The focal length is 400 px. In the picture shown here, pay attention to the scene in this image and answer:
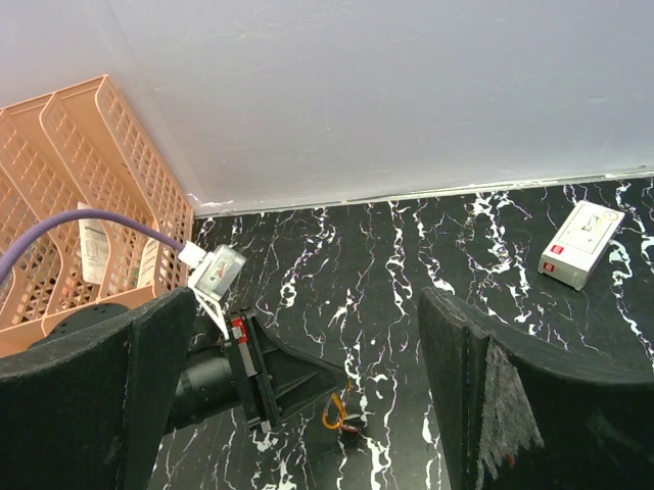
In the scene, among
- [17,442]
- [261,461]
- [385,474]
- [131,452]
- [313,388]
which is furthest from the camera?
[261,461]

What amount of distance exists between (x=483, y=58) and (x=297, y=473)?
547 mm

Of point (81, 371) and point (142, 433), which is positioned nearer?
point (81, 371)

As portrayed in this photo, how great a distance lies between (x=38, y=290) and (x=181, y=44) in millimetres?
454

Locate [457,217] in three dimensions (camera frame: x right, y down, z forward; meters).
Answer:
(0.196, -0.047, 0.607)

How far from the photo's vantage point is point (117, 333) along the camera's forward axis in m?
0.094

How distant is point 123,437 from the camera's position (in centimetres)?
9.3

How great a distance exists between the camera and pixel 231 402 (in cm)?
32.8

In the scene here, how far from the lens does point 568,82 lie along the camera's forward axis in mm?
525

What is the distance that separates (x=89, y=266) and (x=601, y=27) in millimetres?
765

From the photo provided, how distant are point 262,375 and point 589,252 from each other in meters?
0.405

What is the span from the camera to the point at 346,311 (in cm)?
54.3

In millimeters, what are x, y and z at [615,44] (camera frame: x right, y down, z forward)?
(350, -249, 484)

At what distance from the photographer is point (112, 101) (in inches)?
22.59

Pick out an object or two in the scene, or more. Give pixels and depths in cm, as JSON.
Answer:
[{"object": "small white box", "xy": [581, 244], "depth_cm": 48.4}]

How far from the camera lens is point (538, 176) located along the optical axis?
621 mm

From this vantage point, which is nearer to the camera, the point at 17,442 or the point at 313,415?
the point at 17,442

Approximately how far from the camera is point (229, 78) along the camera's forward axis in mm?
578
